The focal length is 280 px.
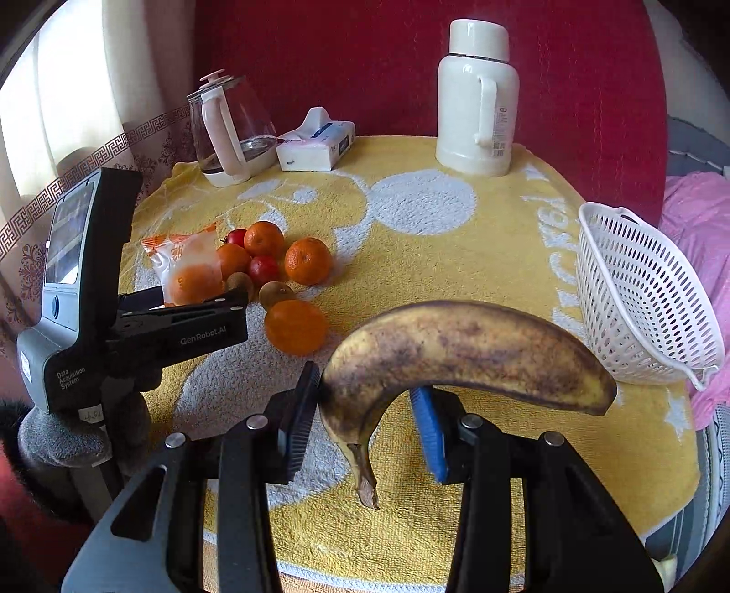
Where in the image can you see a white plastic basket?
(639, 292)

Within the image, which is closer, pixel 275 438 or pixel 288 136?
pixel 275 438

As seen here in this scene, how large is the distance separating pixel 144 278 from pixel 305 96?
726 mm

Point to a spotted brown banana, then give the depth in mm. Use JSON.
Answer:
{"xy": [466, 351], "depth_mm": 76}

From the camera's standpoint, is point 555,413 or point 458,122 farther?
point 458,122

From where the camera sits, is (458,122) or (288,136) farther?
(288,136)

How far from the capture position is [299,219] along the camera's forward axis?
311mm

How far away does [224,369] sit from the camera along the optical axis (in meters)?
0.20

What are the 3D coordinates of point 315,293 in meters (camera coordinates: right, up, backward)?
(-0.039, 0.005, -0.237)

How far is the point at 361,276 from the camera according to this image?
24.5 centimetres

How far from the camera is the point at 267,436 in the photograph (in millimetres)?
73

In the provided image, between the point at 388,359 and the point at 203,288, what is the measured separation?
18.8 cm

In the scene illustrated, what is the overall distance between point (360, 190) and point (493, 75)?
0.25 m

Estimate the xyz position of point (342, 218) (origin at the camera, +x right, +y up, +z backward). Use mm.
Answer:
(-21, 91, -306)

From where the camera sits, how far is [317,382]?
0.366 feet

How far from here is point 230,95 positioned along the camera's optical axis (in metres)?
0.32

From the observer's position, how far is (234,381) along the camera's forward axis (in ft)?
0.62

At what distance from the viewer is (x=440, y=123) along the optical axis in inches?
14.12

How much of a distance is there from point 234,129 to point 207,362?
0.35 m
